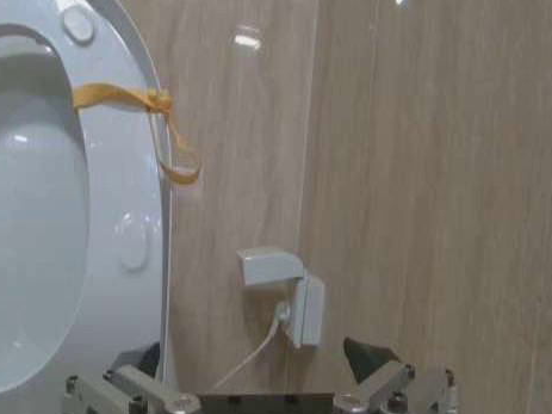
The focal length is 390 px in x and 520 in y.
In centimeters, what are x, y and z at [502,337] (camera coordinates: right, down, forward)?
(22.0, 9.6, 39.0)

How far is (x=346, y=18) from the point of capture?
81.7cm

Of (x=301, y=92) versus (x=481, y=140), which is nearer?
(x=481, y=140)

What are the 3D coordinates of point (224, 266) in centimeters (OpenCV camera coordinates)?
(-10.5, 9.1, 77.1)

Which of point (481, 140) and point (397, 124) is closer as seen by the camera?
point (481, 140)

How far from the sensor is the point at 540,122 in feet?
1.25

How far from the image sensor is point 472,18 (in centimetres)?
48.4

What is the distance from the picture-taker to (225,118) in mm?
797

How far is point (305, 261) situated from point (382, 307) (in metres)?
0.25

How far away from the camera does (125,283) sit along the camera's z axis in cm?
37.7

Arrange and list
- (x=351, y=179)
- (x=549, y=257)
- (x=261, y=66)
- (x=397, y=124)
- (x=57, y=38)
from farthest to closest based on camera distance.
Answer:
(x=261, y=66), (x=351, y=179), (x=397, y=124), (x=57, y=38), (x=549, y=257)

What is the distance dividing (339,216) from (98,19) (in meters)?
0.48

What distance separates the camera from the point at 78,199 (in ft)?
1.53

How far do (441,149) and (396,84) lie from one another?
0.487ft

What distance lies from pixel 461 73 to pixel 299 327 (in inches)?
16.35

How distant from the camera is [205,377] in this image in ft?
2.43

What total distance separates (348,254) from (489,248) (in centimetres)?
29.7

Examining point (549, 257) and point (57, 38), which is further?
point (57, 38)

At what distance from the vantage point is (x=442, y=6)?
53.8 cm

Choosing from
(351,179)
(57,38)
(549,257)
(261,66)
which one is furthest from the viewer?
(261,66)

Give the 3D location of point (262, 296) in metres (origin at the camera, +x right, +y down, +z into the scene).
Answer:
(-0.029, 0.138, 0.783)

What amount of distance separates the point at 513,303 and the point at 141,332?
358mm

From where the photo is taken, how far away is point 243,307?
2.546 feet
